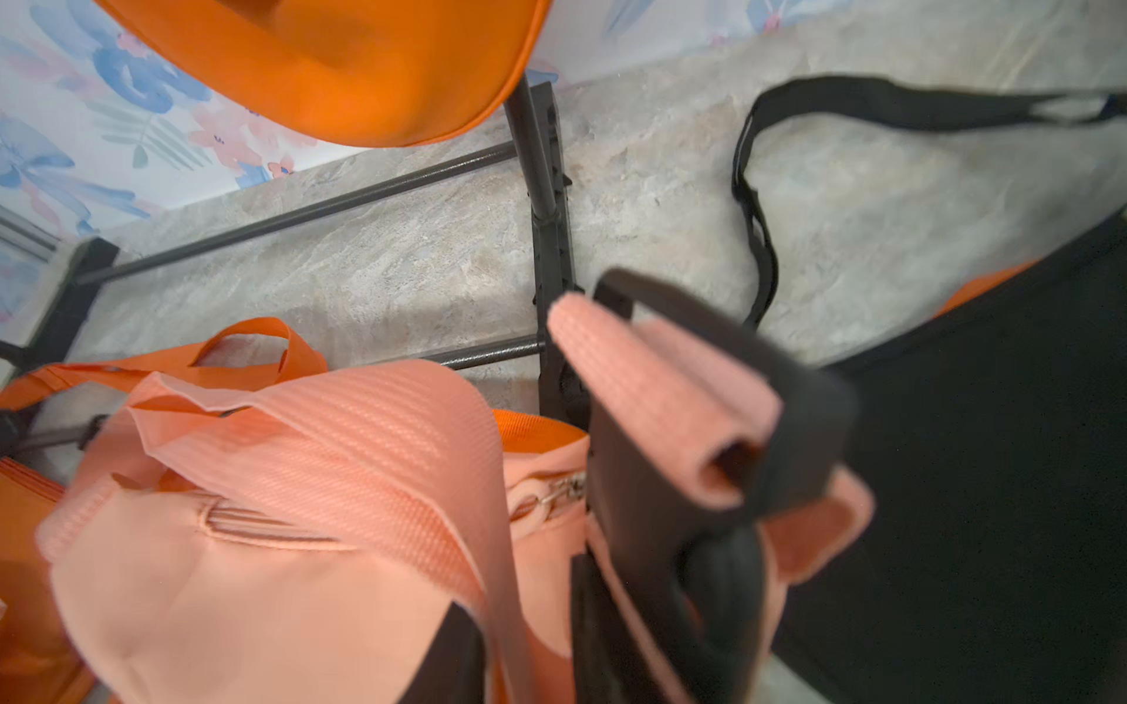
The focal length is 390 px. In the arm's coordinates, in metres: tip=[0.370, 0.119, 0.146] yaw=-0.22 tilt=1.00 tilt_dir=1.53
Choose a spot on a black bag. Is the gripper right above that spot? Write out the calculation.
Black bag: pixel (977, 457)
Where the gripper would land: (608, 586)
Offset right in the picture: about 0.168 m
Offset up in the picture: about 0.048 m
Picture right, in the arm's axes = (cos(yaw), sin(yaw)) = (cos(-0.22), sin(-0.22)) = (0.976, -0.218)
Picture up, in the arm's axes = (-sin(yaw), cos(yaw)) = (0.218, 0.976)
Move = offset right * picture right + offset up * picture up = 0.168 * (0.976, -0.218) + 0.048 * (0.218, 0.976) = (0.174, 0.010) m
Target = tip + move = (0.370, 0.119) + (0.174, 0.010) = (0.544, 0.129) m
Length of the move = sqrt(0.174^2 + 0.010^2) = 0.174 m
Lined up (within 0.02 m)? 0.174 >= 0.02, so no
